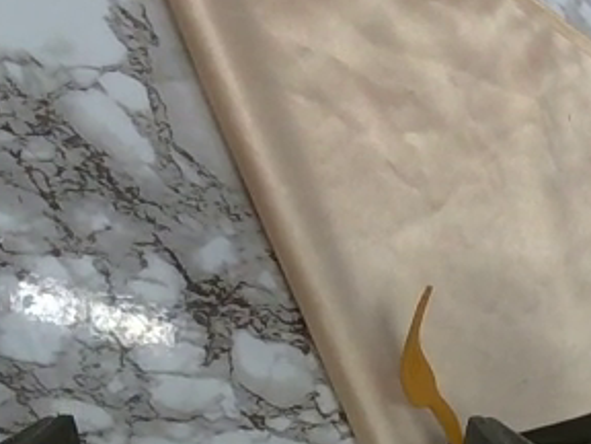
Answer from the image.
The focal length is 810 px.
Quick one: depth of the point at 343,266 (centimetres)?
It's roughly 31.3 cm from the lens.
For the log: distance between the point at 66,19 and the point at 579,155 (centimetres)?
approx 25.6 cm
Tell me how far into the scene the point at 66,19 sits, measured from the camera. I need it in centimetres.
About 25.7 cm from the camera.
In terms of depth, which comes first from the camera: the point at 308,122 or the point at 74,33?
The point at 74,33, I think.
